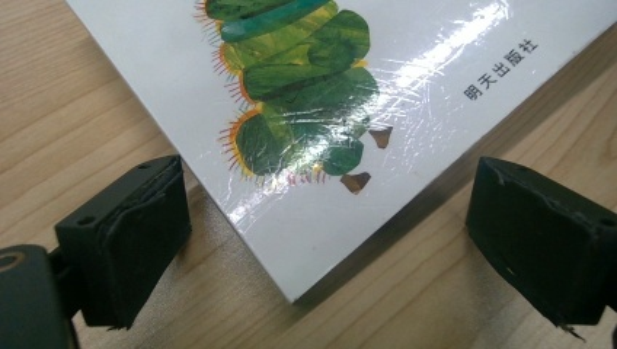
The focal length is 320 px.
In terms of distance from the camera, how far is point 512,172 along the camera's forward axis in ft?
0.26

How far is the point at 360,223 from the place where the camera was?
80 mm

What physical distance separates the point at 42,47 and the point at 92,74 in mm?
25

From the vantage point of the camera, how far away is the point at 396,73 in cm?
9.2

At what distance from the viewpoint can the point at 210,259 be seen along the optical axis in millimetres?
95

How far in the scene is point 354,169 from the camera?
8.3 cm

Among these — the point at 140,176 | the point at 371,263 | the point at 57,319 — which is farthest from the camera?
the point at 371,263

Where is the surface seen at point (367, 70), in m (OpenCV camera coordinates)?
(0.017, -0.030, 0.092)

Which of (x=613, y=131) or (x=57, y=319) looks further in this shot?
(x=613, y=131)

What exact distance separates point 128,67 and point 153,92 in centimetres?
1.2

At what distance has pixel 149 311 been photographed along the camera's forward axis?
0.09m

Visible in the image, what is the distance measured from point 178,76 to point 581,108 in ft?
0.47

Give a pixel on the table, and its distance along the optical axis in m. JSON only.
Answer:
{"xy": [66, 109], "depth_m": 0.112}

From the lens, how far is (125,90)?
0.378 feet

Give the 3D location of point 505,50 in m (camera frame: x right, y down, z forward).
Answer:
(0.060, -0.038, 0.095)

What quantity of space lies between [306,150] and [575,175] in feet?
0.32

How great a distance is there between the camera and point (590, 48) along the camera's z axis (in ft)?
0.43

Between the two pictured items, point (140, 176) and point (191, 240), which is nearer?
point (140, 176)
